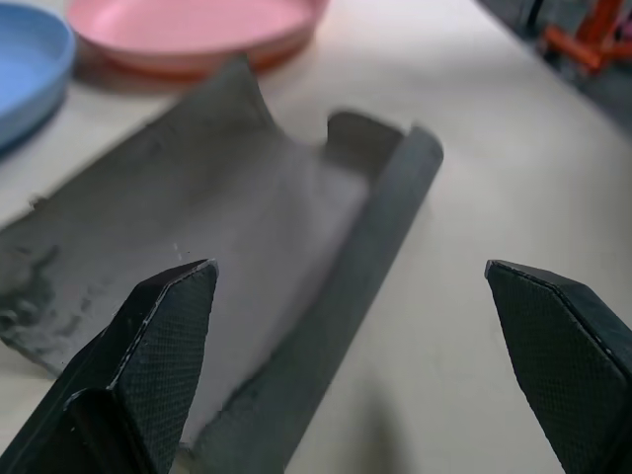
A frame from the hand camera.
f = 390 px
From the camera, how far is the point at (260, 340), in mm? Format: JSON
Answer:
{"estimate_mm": 138}
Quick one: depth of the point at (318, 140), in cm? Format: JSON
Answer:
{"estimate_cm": 21.7}
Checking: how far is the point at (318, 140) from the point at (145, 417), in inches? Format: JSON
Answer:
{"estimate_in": 7.0}
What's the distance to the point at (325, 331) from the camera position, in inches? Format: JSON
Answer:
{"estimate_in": 4.5}
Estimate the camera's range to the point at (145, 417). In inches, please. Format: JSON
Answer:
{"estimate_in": 2.4}
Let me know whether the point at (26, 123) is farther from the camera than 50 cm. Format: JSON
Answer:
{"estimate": false}
